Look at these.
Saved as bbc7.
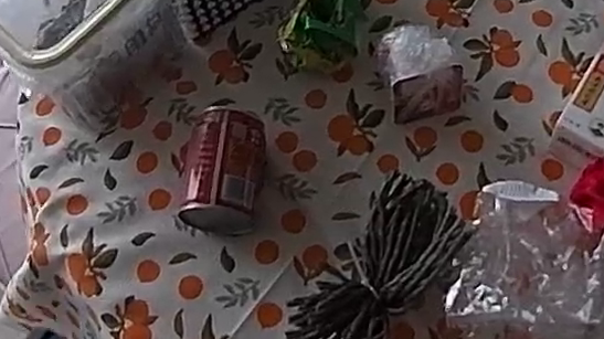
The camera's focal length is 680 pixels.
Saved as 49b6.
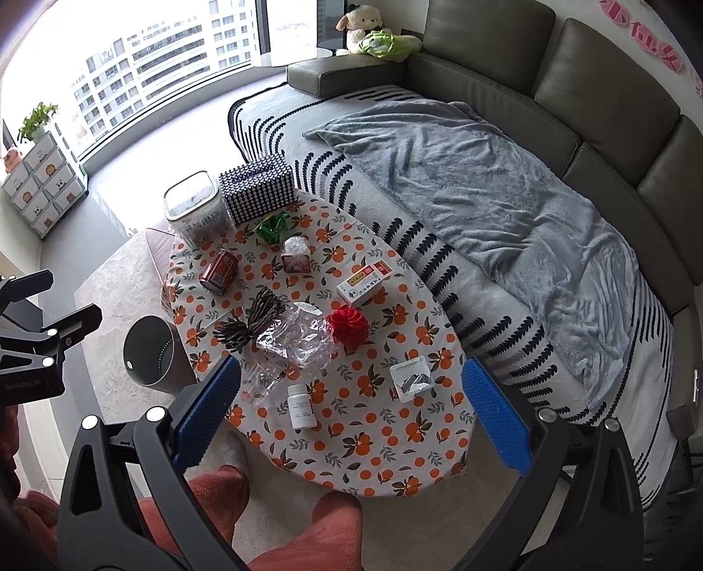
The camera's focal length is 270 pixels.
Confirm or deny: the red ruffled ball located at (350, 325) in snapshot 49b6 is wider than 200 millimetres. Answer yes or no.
no
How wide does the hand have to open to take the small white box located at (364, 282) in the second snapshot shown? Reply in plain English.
The estimated width of the small white box located at (364, 282) in the second snapshot shown is 56 millimetres.
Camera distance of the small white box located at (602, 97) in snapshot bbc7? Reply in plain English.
By my estimate, the small white box located at (602, 97) in snapshot bbc7 is 547 millimetres from the camera.
